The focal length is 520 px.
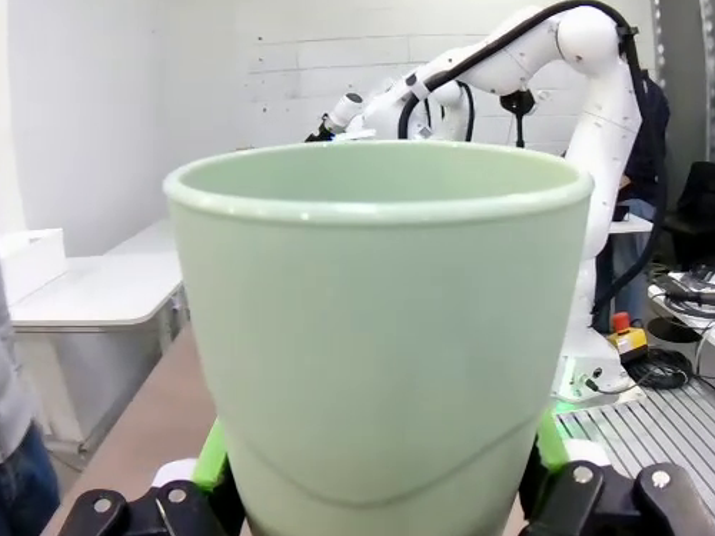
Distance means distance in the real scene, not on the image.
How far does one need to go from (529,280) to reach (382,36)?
362.0 centimetres

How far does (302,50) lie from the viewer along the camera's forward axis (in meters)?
3.339

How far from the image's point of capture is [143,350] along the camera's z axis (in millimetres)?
2765

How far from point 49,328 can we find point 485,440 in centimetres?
132.2

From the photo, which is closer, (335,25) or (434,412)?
(434,412)

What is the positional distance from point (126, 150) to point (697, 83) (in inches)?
149.13

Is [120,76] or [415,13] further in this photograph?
[415,13]

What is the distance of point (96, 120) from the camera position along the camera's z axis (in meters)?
2.369

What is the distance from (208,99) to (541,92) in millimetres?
2290

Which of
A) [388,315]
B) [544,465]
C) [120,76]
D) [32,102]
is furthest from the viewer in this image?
[120,76]

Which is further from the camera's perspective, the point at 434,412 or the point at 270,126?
the point at 270,126

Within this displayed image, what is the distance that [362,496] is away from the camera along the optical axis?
8.2 centimetres

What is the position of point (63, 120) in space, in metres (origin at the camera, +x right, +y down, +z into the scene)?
(-1.331, -0.665, 2.034)

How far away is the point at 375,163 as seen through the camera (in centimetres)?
12.6

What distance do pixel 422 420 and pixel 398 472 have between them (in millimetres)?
12

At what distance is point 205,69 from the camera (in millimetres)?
3338

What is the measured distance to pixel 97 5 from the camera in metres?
2.284

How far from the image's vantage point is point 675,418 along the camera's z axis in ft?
2.732

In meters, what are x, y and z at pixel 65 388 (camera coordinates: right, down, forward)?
(-1.260, 0.533, 1.969)

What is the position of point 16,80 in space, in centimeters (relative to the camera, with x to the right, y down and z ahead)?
(-133.7, -73.3, 164.0)

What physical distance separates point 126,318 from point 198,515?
45.73 inches

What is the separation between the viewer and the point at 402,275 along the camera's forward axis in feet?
0.209

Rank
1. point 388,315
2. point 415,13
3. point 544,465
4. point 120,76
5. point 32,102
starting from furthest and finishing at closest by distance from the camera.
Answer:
point 415,13 > point 120,76 > point 32,102 > point 544,465 > point 388,315
